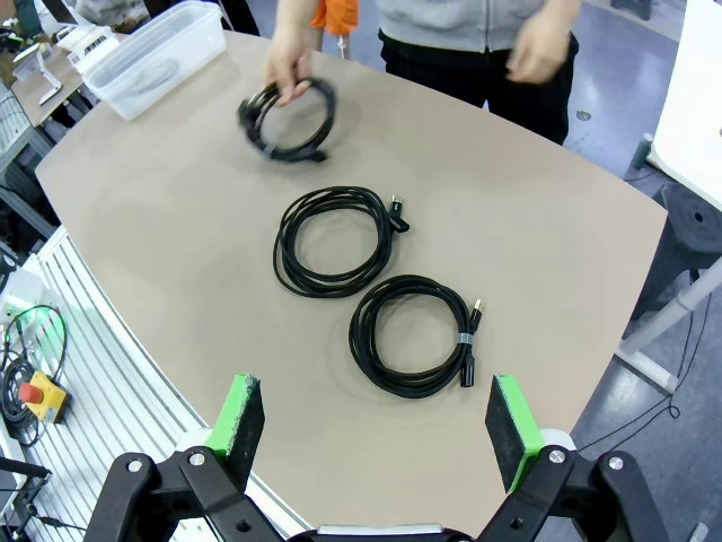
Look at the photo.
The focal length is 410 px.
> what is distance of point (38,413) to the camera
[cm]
It's roughly 56.6 centimetres from the lens.
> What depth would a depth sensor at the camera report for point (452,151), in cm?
Estimated at 56.2 centimetres.
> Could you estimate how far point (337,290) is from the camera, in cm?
Close to 48.3 centimetres.
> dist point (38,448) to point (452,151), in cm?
96.5 centimetres or so.
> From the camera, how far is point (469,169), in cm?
About 54.3 centimetres.
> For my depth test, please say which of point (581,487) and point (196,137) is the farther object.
My answer is point (196,137).
